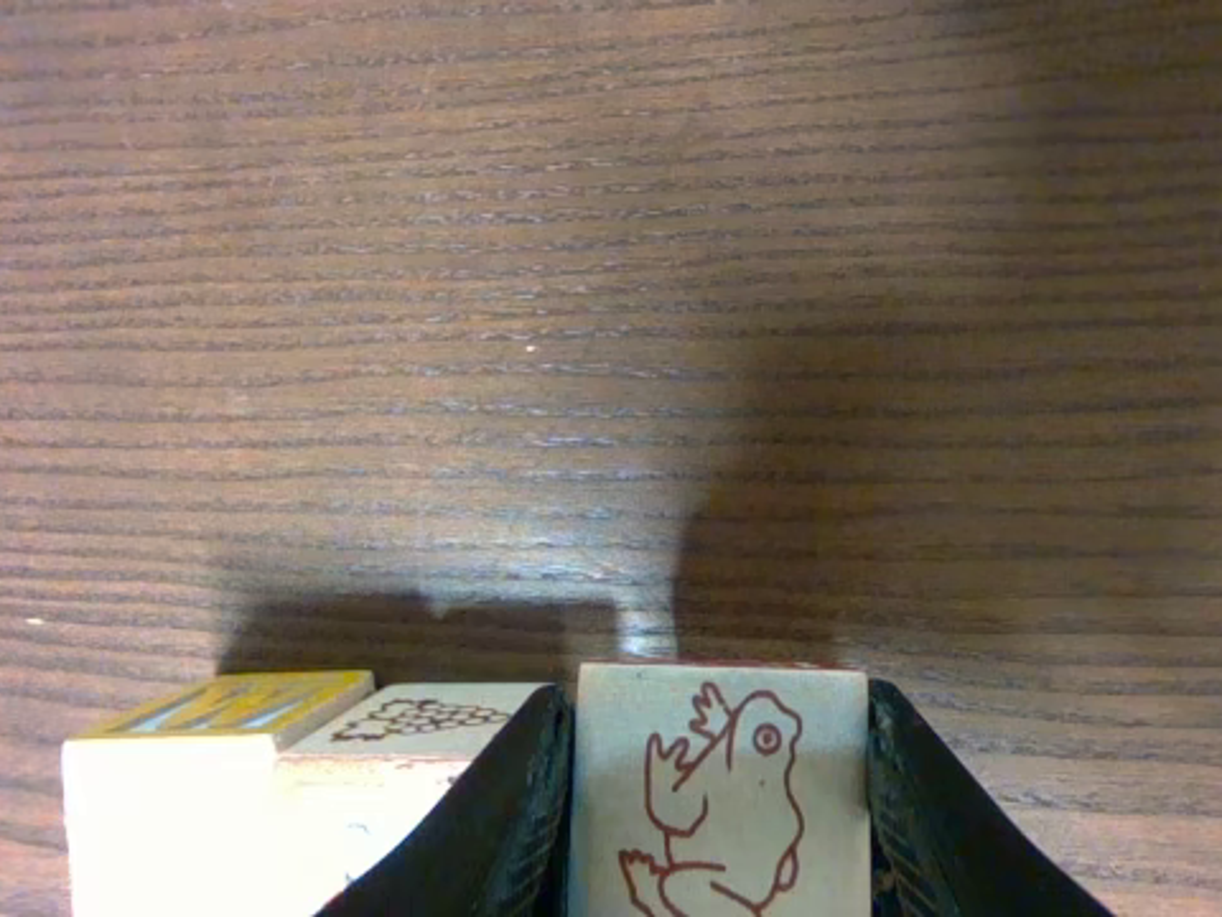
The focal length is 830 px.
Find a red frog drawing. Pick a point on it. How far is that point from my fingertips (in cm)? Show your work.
Where the fingertips would meet: at (700, 758), depth ~ 9.5 cm
Red frog drawing: at (719, 793), depth ~ 8.2 cm
Ahead = object depth - fingertip depth = 8.2 - 9.5 = -1.3 cm
Right of the fingertips ~ 0.2 cm
Down from the fingertips ~ -0.1 cm
Distance = sqrt(ahead**2 + right**2 + down**2) = sqrt((-1.3)**2 + 0.2**2 + (-0.1)**2) = 1.3 cm
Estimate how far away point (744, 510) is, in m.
0.12
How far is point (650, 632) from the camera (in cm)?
12.7
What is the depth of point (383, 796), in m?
0.10
